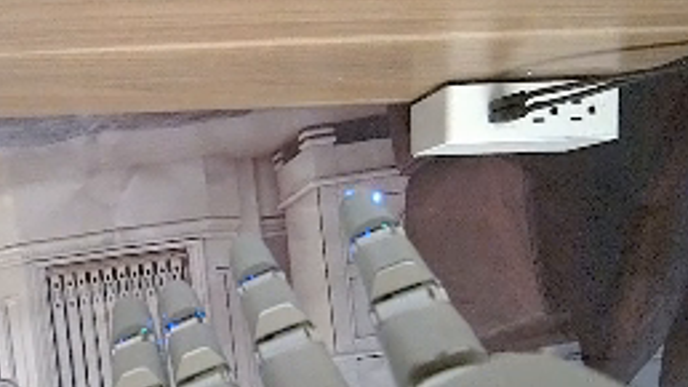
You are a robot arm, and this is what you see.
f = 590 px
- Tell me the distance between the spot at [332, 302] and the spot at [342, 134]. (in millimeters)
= 147
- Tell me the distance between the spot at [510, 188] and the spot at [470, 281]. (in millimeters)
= 93
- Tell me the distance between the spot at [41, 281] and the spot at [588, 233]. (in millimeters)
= 532
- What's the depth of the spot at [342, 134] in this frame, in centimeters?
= 61.1
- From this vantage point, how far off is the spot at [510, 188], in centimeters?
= 66.4
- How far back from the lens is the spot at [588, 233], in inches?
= 27.2
